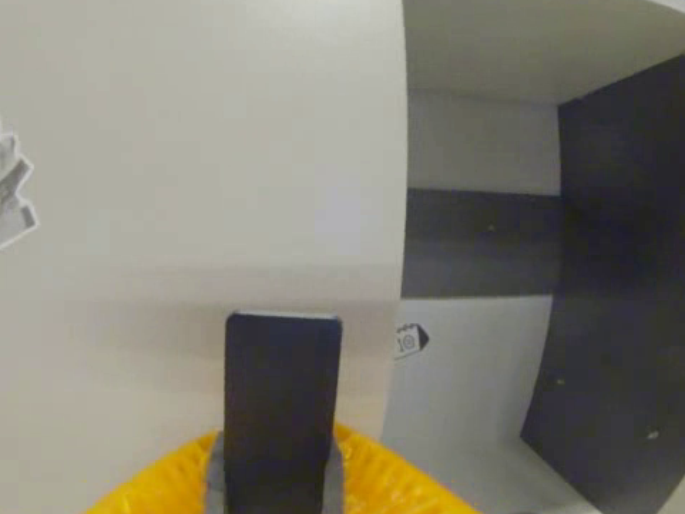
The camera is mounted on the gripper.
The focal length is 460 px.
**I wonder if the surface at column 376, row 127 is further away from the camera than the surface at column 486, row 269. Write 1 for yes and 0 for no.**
0

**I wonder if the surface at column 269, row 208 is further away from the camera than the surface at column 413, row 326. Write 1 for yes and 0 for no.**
0

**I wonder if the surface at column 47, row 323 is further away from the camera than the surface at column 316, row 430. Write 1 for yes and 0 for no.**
1

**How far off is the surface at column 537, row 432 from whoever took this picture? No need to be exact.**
approx. 0.52 metres

